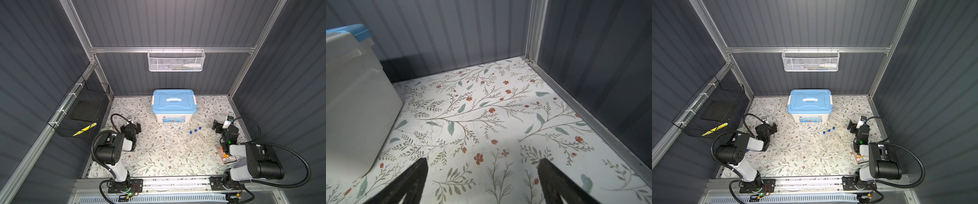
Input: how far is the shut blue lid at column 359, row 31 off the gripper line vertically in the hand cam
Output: 0.097 m up.
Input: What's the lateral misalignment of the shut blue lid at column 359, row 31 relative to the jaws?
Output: 0.213 m to the left.
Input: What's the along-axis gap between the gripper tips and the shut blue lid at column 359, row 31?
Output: 0.169 m.
